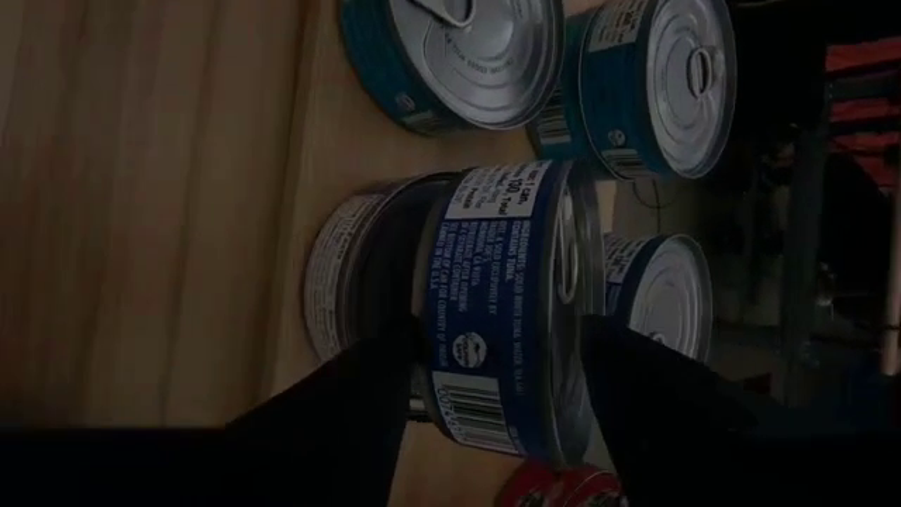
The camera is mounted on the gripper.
Would the gripper still be short of the red tin at (563, 485) after advancing 3.5 cm in the direction it points?
a: No b: Yes
b: Yes

Report the horizontal and vertical correction that brings the gripper in line with the red tin at (563, 485).
a: 4.3 cm left; 12.5 cm down b: 4.3 cm right; 12.5 cm up c: 4.3 cm left; 12.5 cm up d: 4.3 cm right; 12.5 cm down
d: 4.3 cm right; 12.5 cm down

What's the planar correction from the current tool axis to the blue-labelled tin at (493, 282)?
0.1 cm left; 1.4 cm up

